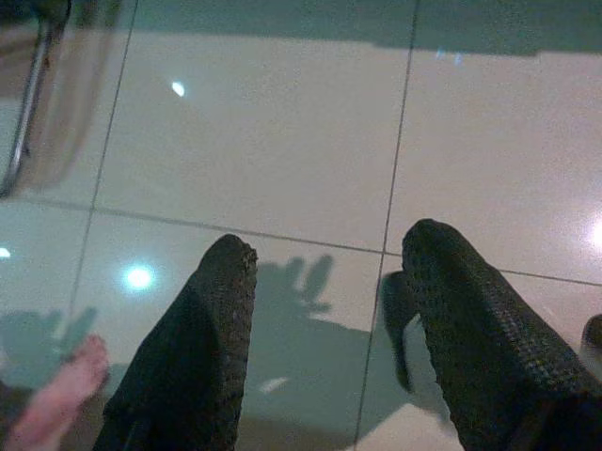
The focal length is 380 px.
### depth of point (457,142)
About 61.3 cm

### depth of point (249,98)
About 64.8 cm

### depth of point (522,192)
About 58.8 cm

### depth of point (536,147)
About 59.1 cm

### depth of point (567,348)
About 6.1 cm

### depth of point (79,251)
About 68.1 cm

